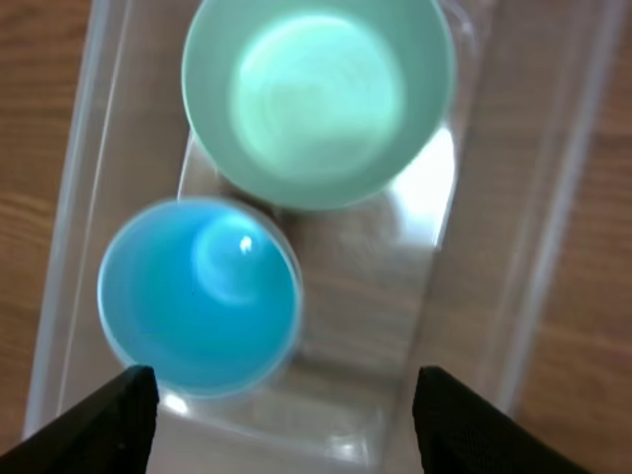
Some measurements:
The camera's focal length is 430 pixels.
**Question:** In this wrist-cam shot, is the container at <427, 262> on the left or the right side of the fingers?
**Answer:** Right.

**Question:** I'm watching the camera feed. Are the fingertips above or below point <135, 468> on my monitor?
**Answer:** Above.

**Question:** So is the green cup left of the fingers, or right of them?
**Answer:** Right.

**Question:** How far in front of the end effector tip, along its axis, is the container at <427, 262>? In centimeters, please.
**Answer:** ~15.1cm.

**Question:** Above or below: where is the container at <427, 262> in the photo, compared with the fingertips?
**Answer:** Above.

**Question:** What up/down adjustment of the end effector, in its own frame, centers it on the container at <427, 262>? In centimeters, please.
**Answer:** 4.8cm down.

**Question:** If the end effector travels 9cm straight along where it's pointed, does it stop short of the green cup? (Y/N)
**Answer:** Y.

